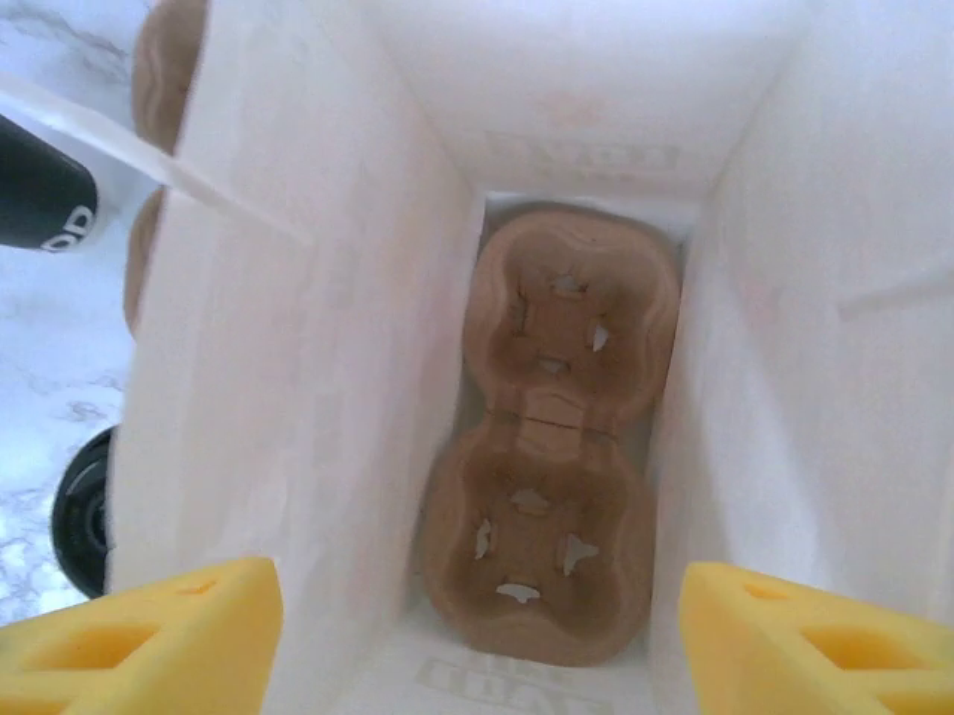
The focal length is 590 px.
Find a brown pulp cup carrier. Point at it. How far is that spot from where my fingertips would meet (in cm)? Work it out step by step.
Where the fingertips would meet: pixel (480, 588), depth ≈ 9.3 cm
Brown pulp cup carrier: pixel (538, 535), depth ≈ 31.3 cm
Ahead = object depth − fingertip depth = 31.3 − 9.3 = 22.0 cm
Right of the fingertips ≈ 3.3 cm
Down from the fingertips ≈ 5.6 cm
Distance = √(ahead² + right² + down²) = √(22.0² + 3.3² + 5.6²) = 22.9 cm
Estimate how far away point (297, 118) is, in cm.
12.9
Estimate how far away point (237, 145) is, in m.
0.111
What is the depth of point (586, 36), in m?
0.148
